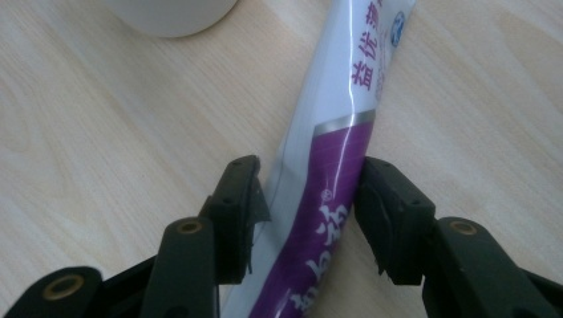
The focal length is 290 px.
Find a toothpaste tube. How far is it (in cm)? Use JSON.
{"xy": [310, 190], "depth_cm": 7.8}
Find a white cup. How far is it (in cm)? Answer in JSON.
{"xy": [162, 17], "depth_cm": 11.7}
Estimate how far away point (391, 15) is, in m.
0.092
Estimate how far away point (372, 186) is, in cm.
8.3
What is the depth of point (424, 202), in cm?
6.9
